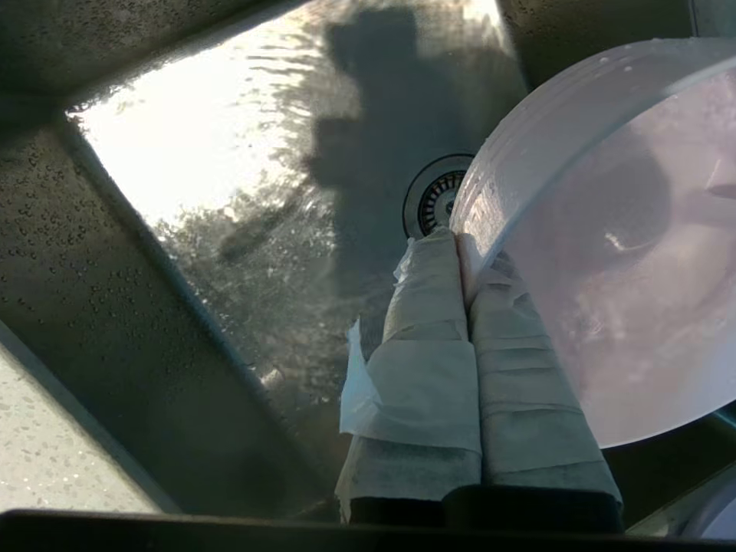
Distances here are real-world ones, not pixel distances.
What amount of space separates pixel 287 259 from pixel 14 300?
0.249 metres

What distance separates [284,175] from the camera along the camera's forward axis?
47.5 centimetres

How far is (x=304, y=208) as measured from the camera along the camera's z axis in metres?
0.486

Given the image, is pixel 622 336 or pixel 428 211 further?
pixel 428 211

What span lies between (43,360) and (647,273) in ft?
0.948

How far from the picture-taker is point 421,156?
498 mm

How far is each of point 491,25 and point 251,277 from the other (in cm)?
33.7

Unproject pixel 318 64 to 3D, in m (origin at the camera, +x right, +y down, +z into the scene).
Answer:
(-0.044, -0.192, 0.454)

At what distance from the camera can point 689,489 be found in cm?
40.9

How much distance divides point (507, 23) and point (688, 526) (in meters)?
0.484

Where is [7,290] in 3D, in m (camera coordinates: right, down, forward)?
(-0.184, 0.008, 0.267)

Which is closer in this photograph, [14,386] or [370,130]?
[14,386]

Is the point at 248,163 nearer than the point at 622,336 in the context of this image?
No

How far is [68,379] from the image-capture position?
0.901ft

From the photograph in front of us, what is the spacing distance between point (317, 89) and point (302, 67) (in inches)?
0.88

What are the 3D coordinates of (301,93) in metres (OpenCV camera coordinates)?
(-0.060, -0.167, 0.459)

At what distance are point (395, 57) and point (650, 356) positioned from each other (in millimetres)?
377

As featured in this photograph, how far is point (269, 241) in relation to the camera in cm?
48.5

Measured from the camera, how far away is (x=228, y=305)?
486 millimetres

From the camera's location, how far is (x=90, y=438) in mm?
268

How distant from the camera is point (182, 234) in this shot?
460 mm
